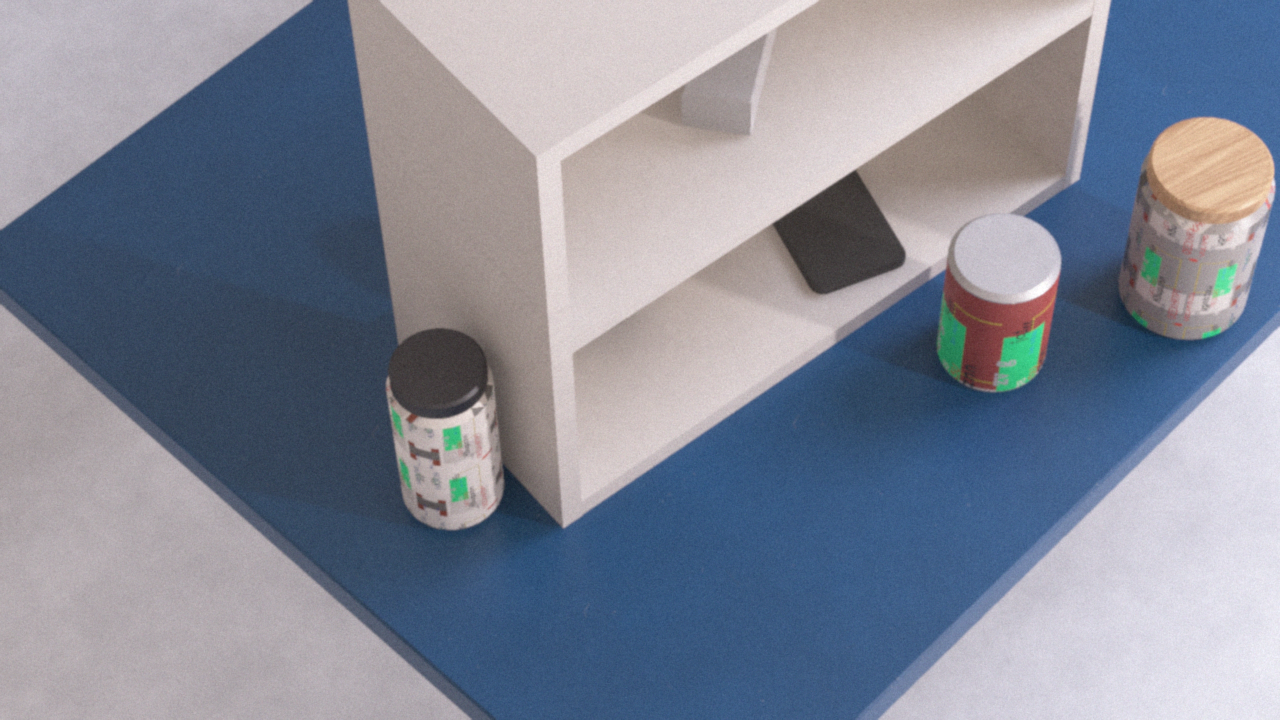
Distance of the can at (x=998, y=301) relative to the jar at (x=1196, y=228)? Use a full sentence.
The distance separating the jar at (x=1196, y=228) and the can at (x=998, y=301) is roughly 0.14m.

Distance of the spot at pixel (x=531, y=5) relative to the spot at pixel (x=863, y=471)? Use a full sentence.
The distance separating the spot at pixel (x=863, y=471) and the spot at pixel (x=531, y=5) is roughly 0.44m.

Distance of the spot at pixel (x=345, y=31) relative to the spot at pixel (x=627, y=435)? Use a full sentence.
The distance separating the spot at pixel (x=627, y=435) and the spot at pixel (x=345, y=31) is roughly 0.43m.

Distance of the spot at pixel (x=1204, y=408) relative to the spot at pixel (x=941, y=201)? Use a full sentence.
The distance separating the spot at pixel (x=941, y=201) and the spot at pixel (x=1204, y=408) is roughly 0.76m.

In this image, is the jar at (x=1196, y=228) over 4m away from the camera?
No

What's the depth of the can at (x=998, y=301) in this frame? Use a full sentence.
The camera sees the can at (x=998, y=301) at a depth of 1.85m.

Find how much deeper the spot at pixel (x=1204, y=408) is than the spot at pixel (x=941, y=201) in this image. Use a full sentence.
The distance from the camera to the spot at pixel (x=1204, y=408) exceeds that to the spot at pixel (x=941, y=201) by 0.67m.

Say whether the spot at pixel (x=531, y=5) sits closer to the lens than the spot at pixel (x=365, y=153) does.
Yes

